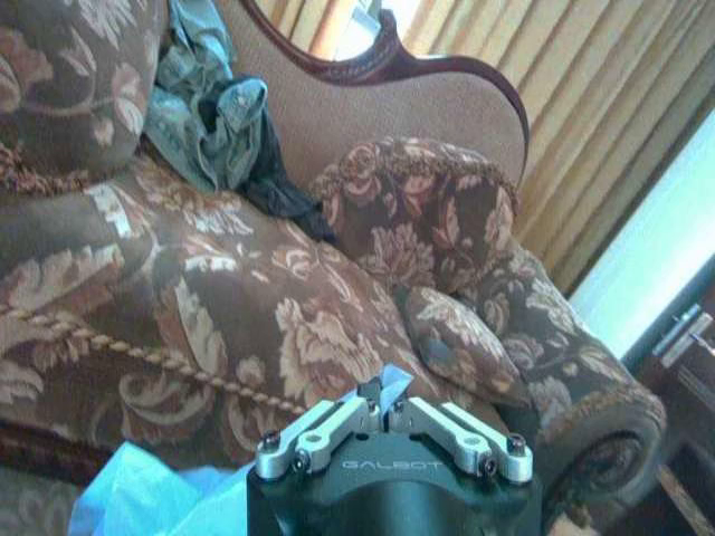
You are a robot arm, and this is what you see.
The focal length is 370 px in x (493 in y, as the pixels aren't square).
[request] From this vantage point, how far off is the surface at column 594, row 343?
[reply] 44.1 in.
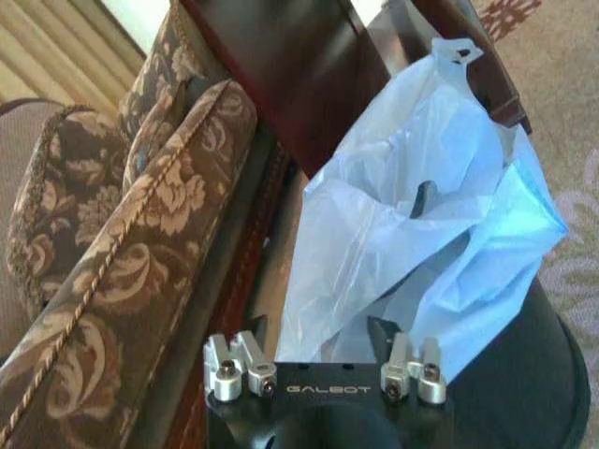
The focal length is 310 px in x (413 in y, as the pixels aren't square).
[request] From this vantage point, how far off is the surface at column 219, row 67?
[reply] 48.5 in.
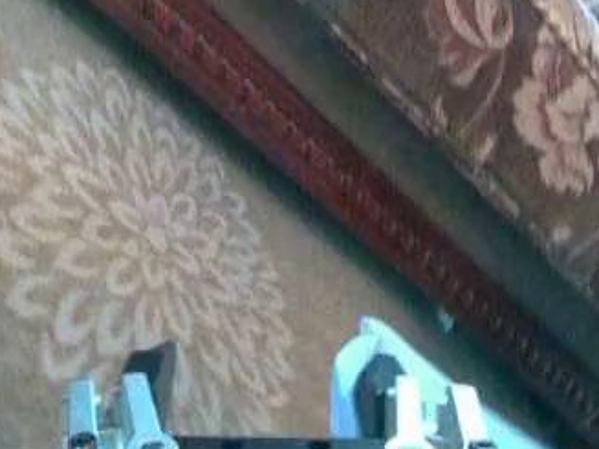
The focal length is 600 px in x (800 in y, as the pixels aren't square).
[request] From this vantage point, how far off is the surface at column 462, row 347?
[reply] 48.5 in.
